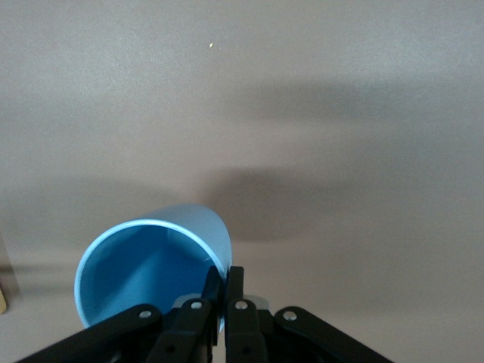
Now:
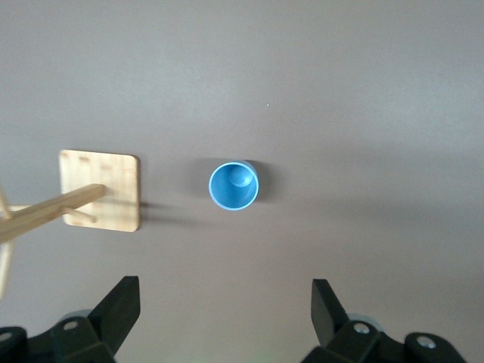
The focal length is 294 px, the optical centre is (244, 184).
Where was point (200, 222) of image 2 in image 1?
hidden
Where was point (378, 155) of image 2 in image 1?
[436, 126]
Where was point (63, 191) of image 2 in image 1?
out of view
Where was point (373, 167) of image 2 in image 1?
[427, 149]
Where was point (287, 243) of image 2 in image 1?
[280, 297]
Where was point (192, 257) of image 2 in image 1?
hidden
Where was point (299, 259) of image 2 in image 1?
hidden
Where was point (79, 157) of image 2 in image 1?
out of view
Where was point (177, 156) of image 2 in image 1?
[43, 174]
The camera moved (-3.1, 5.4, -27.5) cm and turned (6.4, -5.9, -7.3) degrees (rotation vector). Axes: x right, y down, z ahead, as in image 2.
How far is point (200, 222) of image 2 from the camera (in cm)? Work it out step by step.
In image 1: hidden, so can't triangulate
Depth by eye ≈ 59.6 cm
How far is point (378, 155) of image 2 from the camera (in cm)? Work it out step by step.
In image 1: (436, 126)
Lens distortion: small
With the camera's turn undone = (436, 126) rotated by (-6.4, 5.9, 7.3) degrees = (484, 185)
Parallax in x = 484 − 378 = 106 px
Pixels from centre = 484 − 244 = 240 px
Depth = (focal length × move right − pixels from centre × move ahead) / parallax = (294 × (-3.1) − 240 × (-27.5)) / 106 = (-911.4 − (-6600)) / 106 = 5688.6 / 106 = 53.7 cm
